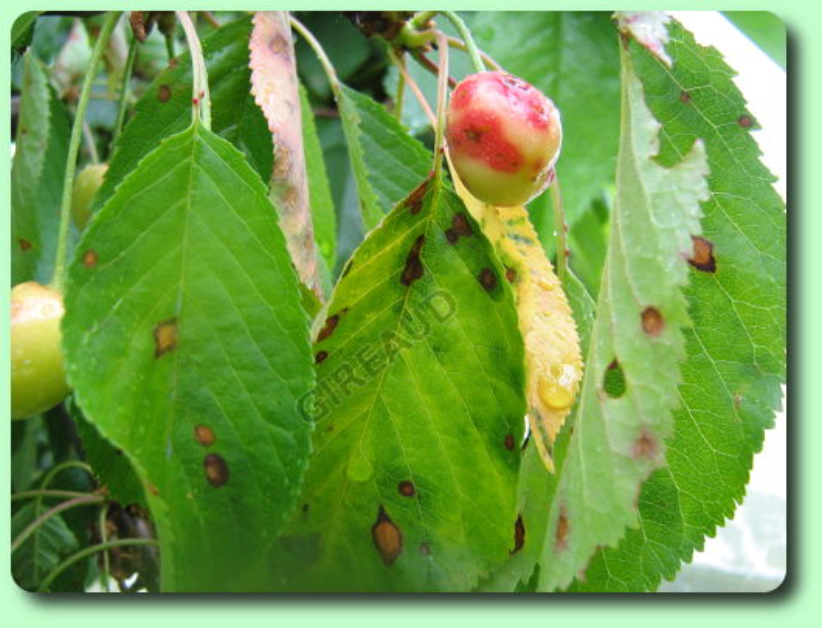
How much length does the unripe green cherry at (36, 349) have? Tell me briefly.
1.8 cm or so.
